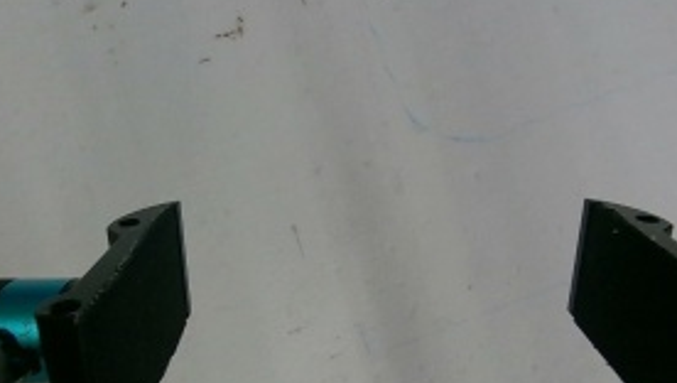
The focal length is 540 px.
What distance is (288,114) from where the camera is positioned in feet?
0.775

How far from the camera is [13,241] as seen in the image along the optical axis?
0.754 ft

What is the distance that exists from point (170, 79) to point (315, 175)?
7.7 centimetres

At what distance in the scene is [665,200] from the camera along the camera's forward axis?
0.241m

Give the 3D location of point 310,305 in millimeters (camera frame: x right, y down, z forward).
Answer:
(-13, 50, 233)

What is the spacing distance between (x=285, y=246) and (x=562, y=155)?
0.129 meters

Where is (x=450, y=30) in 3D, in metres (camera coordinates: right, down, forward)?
(0.050, -0.072, 0.240)

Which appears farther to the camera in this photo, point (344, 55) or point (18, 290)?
point (344, 55)

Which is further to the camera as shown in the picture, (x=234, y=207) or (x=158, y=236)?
(x=234, y=207)

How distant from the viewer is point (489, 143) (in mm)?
239

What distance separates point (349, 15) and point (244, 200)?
0.094 m

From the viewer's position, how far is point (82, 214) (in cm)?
23.1

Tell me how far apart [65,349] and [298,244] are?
0.570ft

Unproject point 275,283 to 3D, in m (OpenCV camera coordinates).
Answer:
(-0.028, 0.040, 0.233)

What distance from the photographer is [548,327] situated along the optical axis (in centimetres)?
23.7

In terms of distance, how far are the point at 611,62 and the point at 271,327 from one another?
0.192 meters

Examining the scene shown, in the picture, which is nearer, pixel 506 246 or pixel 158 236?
pixel 158 236

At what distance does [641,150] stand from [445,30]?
103 millimetres

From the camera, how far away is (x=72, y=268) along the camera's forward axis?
0.755ft

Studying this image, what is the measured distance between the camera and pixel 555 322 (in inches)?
9.33

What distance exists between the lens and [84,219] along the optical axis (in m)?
0.231
